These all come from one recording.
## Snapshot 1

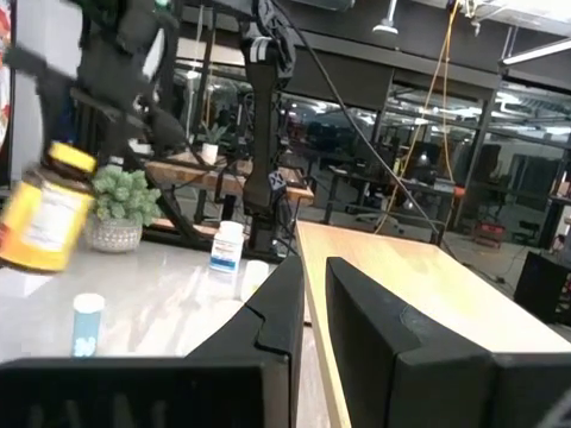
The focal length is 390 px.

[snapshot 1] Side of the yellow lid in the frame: left.
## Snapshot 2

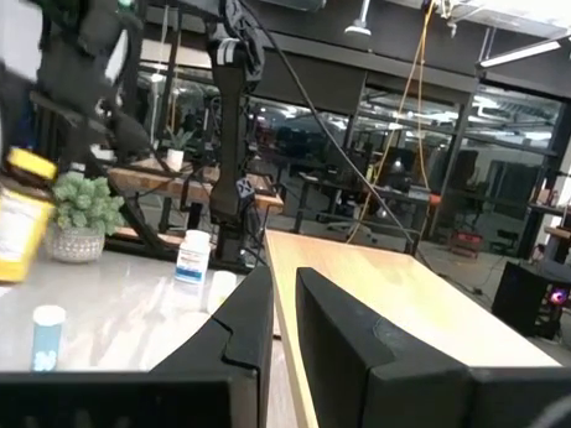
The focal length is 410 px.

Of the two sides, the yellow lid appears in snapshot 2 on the left.
